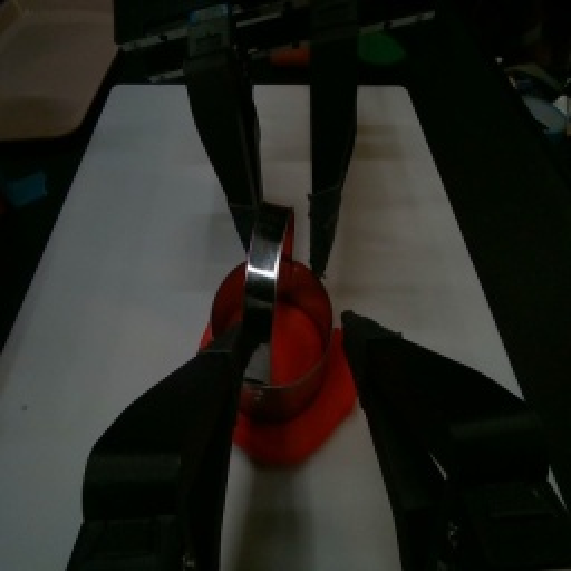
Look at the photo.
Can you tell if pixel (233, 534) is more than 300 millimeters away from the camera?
No
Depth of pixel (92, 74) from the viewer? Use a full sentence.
Pixel (92, 74) lies at roughly 288 millimeters from the camera.
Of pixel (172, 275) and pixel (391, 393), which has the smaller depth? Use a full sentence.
Comparing how far pixel (172, 275) and pixel (391, 393) are from the camera, the nearer is pixel (391, 393).
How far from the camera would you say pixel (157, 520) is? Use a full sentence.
From where the picture was taken, pixel (157, 520) is about 70 millimeters away.
